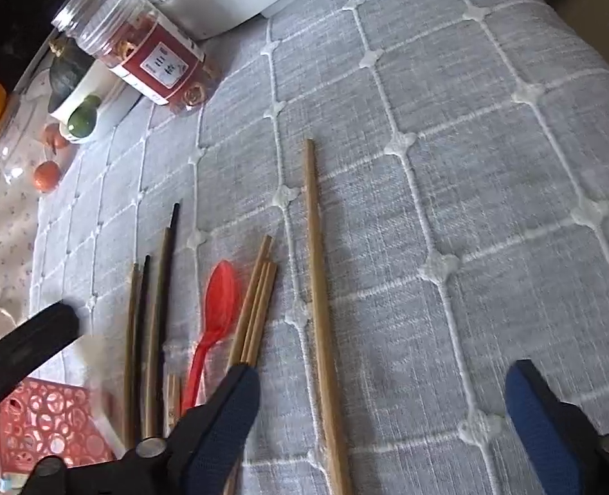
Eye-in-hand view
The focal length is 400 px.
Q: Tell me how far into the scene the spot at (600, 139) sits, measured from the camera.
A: 13cm.
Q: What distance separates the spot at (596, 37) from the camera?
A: 42cm.
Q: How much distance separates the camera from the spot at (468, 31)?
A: 19cm.
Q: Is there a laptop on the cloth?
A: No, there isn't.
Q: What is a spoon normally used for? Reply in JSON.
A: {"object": "spoon", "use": "eating or stirring food"}
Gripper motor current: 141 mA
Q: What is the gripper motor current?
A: 141 mA
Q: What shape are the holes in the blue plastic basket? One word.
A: Red
